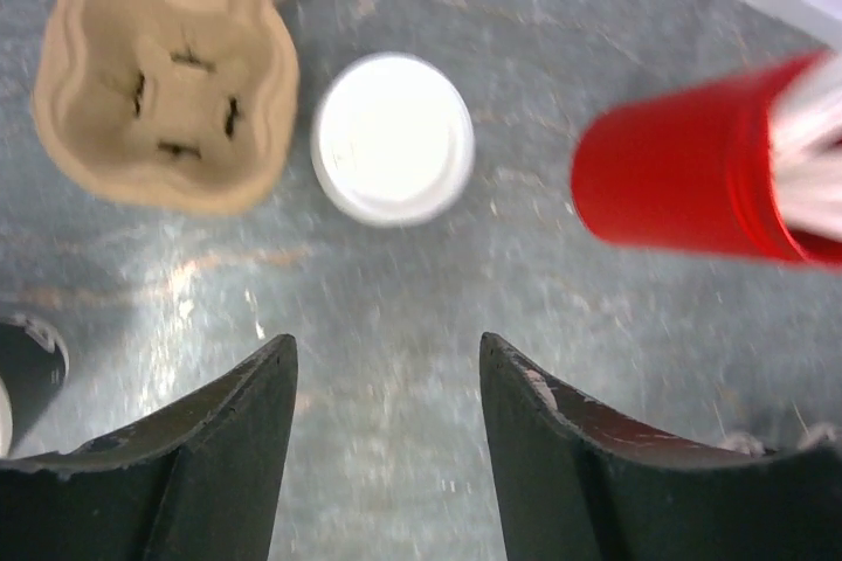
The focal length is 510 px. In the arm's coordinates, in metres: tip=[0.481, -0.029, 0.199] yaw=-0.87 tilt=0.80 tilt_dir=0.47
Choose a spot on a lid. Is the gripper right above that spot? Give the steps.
Lid: at (393, 133)
Going straight down, the gripper lands at: (322, 280)
Gap right in the picture ≈ 0.037 m
Gap up in the picture ≈ 0.088 m
Picture right, in the arm's axes = (cos(yaw), sin(yaw)) = (cos(-0.87), sin(-0.87)) = (0.645, -0.764)
Picture up, in the arm's axes = (-sin(yaw), cos(yaw)) = (0.764, 0.645)
Move = gap right × picture right + gap up × picture up = 0.037 × (0.645, -0.764) + 0.088 × (0.764, 0.645) = (0.091, 0.028) m
New position = tip + move = (0.481, -0.029) + (0.091, 0.028) = (0.572, -0.001) m
Length of the move = √(0.091² + 0.028²) = 0.095 m
Lined up (within 0.02 m)? 0.095 ≥ 0.02, so no
